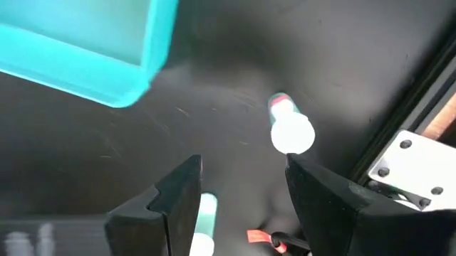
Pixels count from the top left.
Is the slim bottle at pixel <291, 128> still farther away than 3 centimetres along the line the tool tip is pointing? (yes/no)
Yes
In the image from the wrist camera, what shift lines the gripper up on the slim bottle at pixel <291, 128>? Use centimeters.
right by 3.1 / up by 0.3
